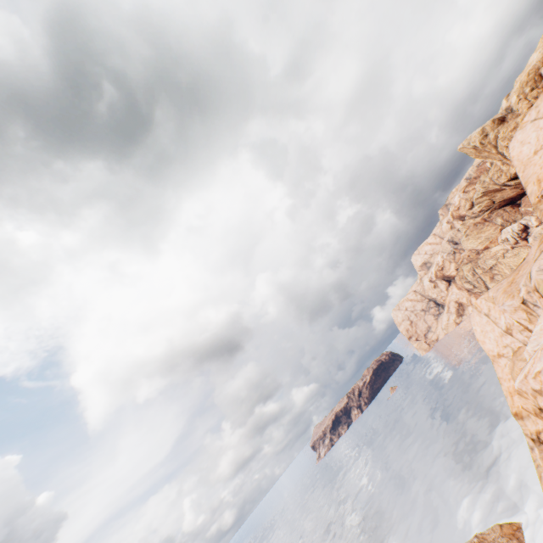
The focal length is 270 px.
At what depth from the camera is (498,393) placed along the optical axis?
58625 mm

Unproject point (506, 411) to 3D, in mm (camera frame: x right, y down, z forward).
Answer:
(44552, 26571, 51375)

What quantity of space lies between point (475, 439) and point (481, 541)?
78.2ft

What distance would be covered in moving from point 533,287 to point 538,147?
14.2 meters

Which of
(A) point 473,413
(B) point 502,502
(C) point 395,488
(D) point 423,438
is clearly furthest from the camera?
(D) point 423,438

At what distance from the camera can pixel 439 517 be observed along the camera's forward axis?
46219 mm

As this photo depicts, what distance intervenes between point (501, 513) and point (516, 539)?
553 centimetres

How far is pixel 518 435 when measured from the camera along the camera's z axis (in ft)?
145

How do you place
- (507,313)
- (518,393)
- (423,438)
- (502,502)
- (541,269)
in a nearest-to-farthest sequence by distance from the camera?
1. (518,393)
2. (541,269)
3. (507,313)
4. (502,502)
5. (423,438)

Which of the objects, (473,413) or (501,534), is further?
(473,413)

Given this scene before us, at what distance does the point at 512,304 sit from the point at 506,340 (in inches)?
333

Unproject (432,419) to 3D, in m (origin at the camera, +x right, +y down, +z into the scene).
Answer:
(46.63, 42.94, 78.75)

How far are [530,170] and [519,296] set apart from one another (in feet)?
39.5

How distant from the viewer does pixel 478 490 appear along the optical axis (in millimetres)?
43219

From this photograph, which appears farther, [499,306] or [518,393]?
[499,306]

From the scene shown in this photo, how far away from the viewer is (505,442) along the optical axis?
45.9 m

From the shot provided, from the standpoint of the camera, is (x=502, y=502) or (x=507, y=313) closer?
(x=507, y=313)

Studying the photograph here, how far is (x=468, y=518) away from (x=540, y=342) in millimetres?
41037

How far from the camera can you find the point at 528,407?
45.6 feet

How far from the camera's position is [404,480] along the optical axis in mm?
66562

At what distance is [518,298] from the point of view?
25297 mm

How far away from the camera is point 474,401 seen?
64.8m

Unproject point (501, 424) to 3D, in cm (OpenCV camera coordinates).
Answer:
(4240, 2829, 5016)
